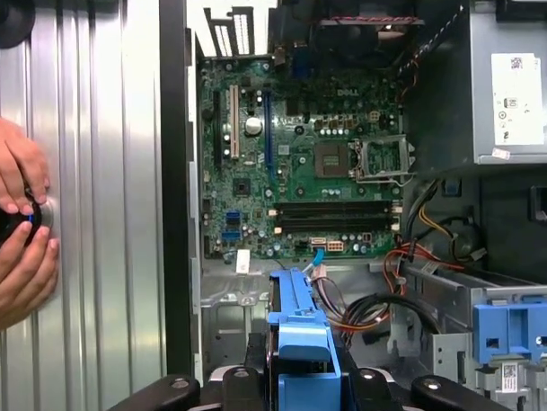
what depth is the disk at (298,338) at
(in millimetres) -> 119
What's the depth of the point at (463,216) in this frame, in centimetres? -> 44.9
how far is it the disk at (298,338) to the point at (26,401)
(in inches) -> 19.4
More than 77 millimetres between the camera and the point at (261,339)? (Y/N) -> Y
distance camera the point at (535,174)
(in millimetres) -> 351
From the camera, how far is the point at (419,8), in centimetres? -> 30.6
